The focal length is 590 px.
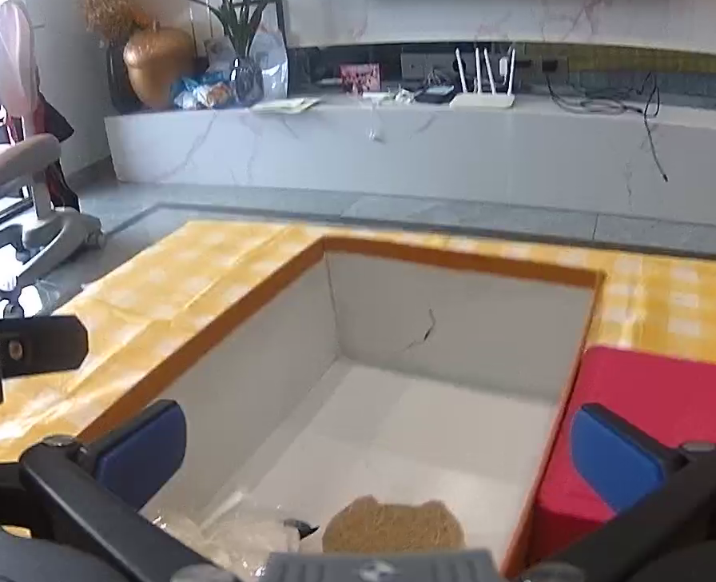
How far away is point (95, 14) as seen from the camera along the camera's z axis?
6.583 feet

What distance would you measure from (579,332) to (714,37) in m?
1.604

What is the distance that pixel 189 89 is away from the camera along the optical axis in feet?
6.894

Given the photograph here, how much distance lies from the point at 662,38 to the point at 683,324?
4.759 ft

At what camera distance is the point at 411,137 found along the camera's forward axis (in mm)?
1767

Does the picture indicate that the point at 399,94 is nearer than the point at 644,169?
No

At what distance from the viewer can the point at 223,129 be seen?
2.050 m

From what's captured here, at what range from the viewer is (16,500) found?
7.7 cm

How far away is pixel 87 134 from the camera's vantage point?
238.3 cm

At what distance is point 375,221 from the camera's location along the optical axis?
5.705 feet

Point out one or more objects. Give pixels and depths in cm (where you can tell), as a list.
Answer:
- tan bear-shaped sponge [391, 524]: 28.4 cm
- red box [686, 407]: 22.9 cm
- orange-rimmed white box [463, 267]: 38.7 cm
- crinkled clear bag [247, 531]

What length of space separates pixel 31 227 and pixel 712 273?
1.826 meters

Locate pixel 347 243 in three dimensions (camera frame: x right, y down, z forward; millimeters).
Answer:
(-8, -34, 425)

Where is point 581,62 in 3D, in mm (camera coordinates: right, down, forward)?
(685, -700, 1661)

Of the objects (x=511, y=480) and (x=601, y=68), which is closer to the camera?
(x=511, y=480)

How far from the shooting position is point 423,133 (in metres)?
1.742

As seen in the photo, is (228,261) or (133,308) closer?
(133,308)

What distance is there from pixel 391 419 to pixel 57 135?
1634 millimetres
